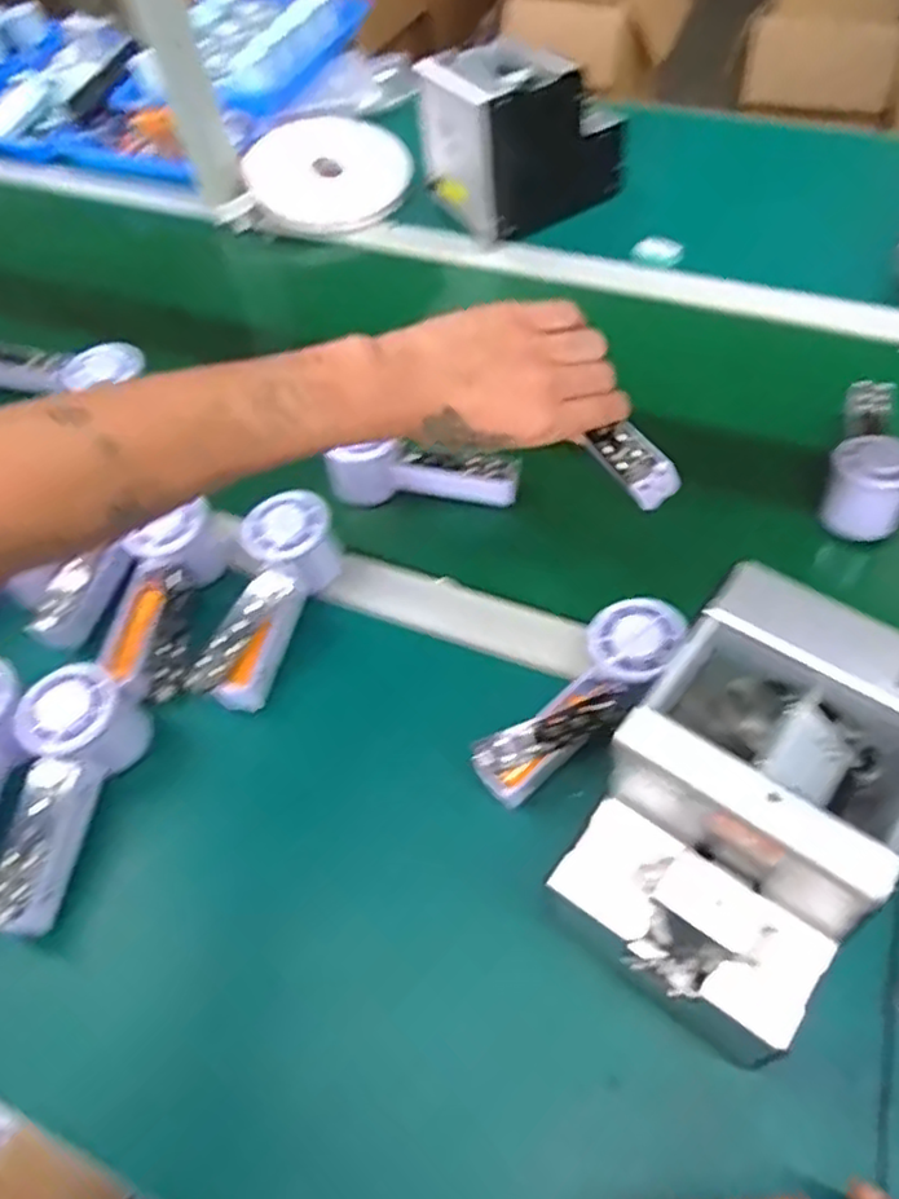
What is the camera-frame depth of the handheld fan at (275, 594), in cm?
55.2
